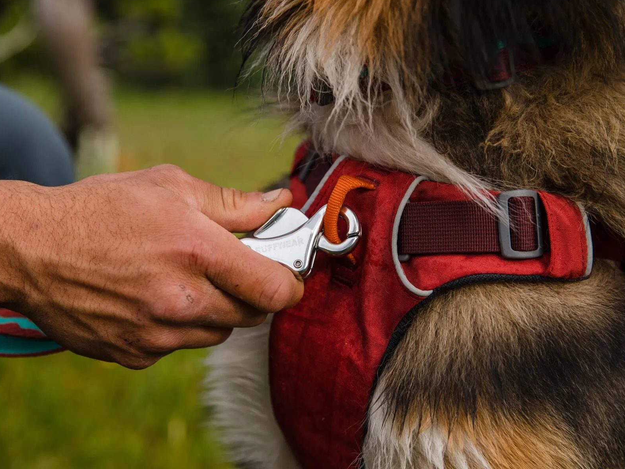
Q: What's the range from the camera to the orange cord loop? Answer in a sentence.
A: From the lens, the orange cord loop is about 17.1 in away.
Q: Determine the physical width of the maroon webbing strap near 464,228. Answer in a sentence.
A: The span of the maroon webbing strap near 464,228 from edge to edge is 1.0 in.
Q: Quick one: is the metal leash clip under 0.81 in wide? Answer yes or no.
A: No
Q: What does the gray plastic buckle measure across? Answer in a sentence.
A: The gray plastic buckle is approximately 0.8 in in width.
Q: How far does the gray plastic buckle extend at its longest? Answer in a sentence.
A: Measured along its longest side, the gray plastic buckle is about 1.3 in.
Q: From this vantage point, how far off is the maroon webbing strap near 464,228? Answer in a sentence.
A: The maroon webbing strap near 464,228 is at a depth of 16.6 in.
